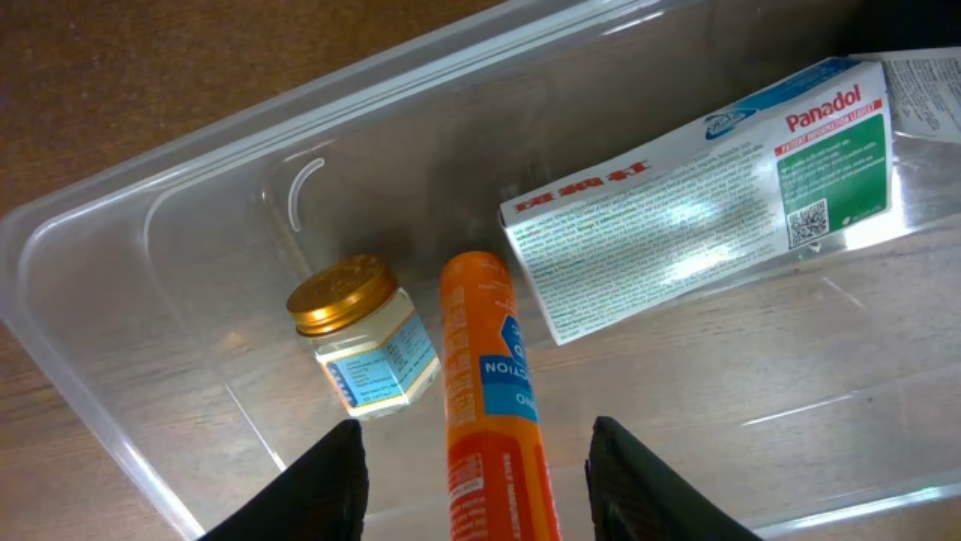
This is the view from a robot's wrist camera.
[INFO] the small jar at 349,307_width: 3.7cm
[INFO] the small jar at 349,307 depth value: 16.1cm
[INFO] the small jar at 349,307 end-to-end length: 6.0cm
